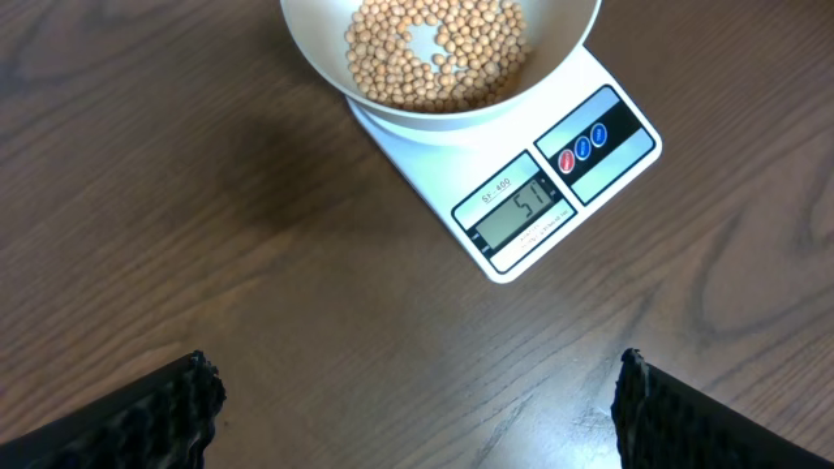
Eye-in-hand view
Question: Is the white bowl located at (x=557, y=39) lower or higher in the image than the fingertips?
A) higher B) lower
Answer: A)

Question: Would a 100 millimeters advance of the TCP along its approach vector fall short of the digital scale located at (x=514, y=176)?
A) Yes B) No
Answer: A)

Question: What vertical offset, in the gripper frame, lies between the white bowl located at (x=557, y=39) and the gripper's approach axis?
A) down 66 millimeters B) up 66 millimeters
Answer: B)

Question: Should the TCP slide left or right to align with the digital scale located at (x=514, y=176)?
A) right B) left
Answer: A)

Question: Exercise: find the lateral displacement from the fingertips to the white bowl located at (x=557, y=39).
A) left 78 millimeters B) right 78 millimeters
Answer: B)

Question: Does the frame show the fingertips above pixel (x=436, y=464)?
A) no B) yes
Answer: B)

